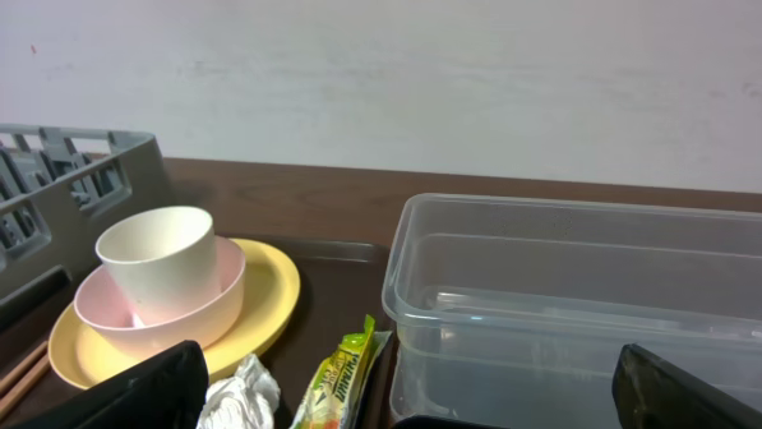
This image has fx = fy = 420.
[request] Which is the closer of the cup and the plate at (x=86, y=359) to the gripper's fingertips?
[reply] the cup
[request] Would the gripper be moving away from the pink bowl at (x=100, y=304) if it shifted to the right?
[reply] yes
